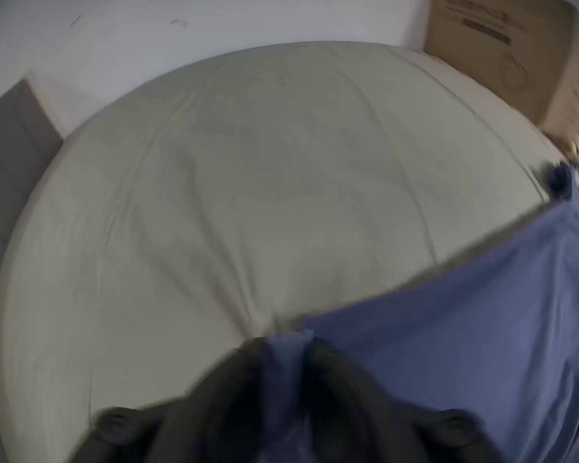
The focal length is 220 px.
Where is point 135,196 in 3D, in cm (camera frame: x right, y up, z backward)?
(-16.2, 4.0, -19.2)

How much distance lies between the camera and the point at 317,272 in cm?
13.4

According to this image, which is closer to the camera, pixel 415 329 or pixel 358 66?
pixel 415 329

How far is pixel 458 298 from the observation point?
114 mm

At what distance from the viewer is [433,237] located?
0.464 feet

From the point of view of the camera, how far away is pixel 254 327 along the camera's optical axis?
0.385ft

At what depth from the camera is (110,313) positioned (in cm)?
12.5

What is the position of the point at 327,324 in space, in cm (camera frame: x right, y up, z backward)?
(2.2, -5.3, -11.6)

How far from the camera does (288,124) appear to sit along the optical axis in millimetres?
233

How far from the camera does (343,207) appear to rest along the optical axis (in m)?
0.16

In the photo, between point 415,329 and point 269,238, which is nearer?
point 415,329

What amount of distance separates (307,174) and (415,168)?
0.11 metres

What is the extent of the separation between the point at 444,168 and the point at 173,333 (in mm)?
279

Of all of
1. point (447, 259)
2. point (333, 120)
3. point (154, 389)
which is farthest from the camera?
point (333, 120)

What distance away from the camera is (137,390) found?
9.4 cm

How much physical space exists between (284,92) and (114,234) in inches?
11.71

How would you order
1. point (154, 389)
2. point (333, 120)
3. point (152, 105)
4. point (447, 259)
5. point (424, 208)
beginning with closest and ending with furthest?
1. point (154, 389)
2. point (447, 259)
3. point (424, 208)
4. point (333, 120)
5. point (152, 105)

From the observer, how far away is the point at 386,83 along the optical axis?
324 millimetres

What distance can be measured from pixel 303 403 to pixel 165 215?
0.17m

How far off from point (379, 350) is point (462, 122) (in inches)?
14.42

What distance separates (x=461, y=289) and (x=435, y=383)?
67 mm

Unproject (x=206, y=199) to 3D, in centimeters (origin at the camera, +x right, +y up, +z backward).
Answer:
(-7.0, 2.8, -17.6)

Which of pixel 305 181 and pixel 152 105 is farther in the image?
pixel 152 105
